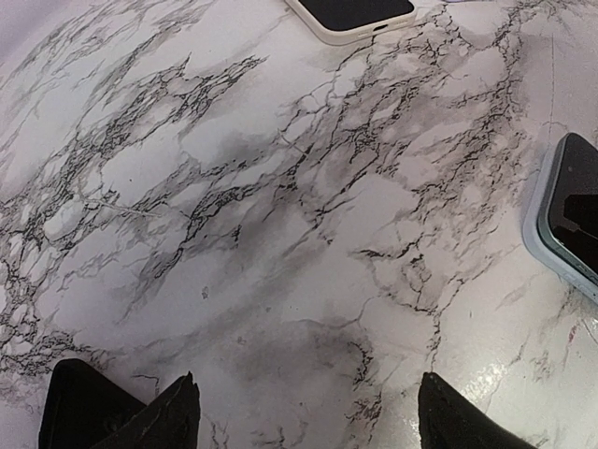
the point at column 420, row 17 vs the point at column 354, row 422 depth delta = 6.1 centimeters
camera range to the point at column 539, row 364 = 11.7 centimeters
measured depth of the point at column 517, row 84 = 16.0 centimeters
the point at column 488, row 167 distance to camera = 14.6 centimeters
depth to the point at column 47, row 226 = 16.2 centimeters
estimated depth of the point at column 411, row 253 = 13.9 centimeters
